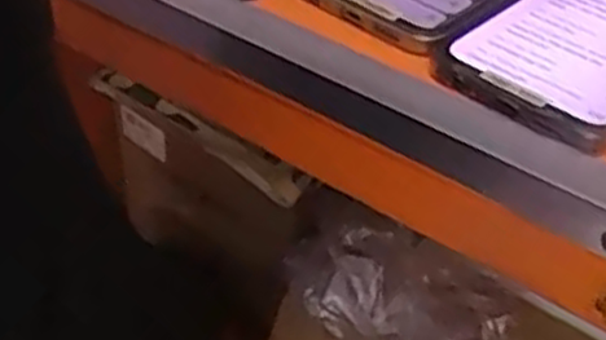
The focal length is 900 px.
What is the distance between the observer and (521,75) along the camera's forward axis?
331 mm

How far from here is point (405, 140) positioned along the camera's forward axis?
33.0cm

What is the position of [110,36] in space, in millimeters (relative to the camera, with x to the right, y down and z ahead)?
(-88, -61, 418)

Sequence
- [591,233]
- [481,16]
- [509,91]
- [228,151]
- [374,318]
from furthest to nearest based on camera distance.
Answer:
[228,151]
[374,318]
[481,16]
[509,91]
[591,233]

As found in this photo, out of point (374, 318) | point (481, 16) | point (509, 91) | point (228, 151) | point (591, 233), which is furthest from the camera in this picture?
point (228, 151)

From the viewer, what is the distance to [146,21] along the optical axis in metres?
0.395

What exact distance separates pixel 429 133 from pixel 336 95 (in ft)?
0.142

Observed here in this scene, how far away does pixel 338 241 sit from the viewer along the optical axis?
71.6 cm

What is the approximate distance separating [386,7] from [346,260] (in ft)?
1.205

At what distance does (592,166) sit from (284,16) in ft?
0.479

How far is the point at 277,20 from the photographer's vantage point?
371 millimetres

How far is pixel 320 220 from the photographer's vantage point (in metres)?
0.735

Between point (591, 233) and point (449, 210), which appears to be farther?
point (449, 210)

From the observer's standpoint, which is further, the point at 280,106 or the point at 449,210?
the point at 280,106

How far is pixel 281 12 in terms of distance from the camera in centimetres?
37.9

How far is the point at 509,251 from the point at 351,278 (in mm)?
400

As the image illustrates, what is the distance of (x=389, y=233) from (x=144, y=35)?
348mm

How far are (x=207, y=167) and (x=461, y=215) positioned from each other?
505 millimetres

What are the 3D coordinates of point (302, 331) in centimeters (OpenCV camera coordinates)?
(0.0, 13.8, 77.0)

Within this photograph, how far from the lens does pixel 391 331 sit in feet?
2.252

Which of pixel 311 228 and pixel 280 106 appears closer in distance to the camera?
pixel 280 106

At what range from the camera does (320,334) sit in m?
0.756

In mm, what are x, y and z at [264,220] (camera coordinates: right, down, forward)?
(-33, 44, 779)
